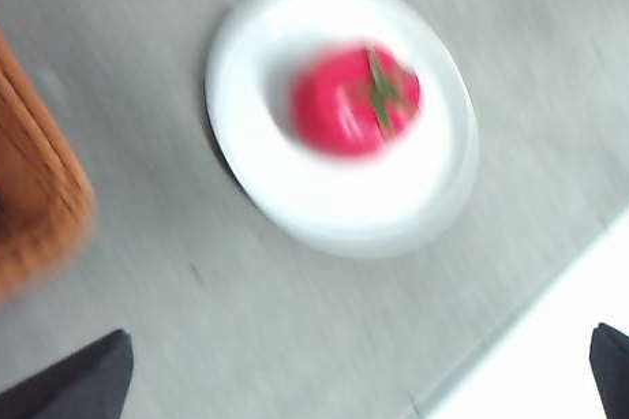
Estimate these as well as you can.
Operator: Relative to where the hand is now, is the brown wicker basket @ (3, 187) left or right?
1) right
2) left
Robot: 2) left
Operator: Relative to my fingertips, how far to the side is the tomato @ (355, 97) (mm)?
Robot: Left 6 mm.
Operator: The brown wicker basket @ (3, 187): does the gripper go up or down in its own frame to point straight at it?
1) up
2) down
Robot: 2) down
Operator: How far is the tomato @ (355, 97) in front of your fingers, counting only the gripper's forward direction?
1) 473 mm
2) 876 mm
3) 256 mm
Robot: 3) 256 mm
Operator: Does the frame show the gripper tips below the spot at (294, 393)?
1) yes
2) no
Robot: 2) no
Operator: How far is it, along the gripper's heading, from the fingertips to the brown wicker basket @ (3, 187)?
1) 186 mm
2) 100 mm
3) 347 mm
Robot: 1) 186 mm
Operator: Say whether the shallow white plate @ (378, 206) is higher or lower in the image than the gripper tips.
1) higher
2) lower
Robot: 1) higher
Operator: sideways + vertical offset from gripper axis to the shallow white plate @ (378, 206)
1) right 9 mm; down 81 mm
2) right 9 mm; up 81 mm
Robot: 1) right 9 mm; down 81 mm
